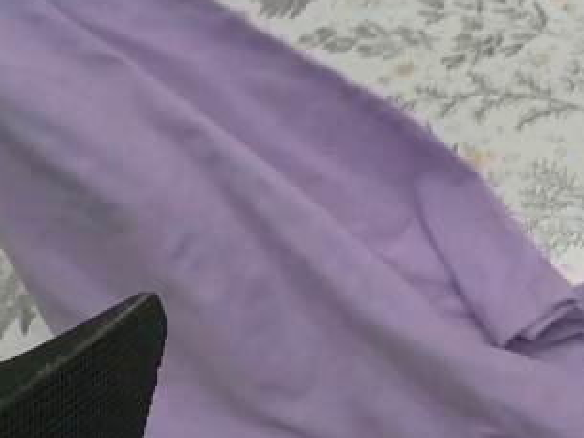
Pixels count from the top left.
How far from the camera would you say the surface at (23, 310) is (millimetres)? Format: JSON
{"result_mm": 513}
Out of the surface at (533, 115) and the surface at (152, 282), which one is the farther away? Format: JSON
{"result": "surface at (533, 115)"}
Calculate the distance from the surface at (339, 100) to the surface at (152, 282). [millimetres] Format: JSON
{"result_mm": 144}
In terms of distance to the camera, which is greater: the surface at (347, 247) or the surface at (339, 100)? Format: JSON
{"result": "surface at (339, 100)"}
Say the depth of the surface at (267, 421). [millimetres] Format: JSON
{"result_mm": 386}
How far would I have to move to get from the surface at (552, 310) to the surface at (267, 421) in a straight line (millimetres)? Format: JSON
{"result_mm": 157}
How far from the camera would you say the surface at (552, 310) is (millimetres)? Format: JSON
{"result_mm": 378}
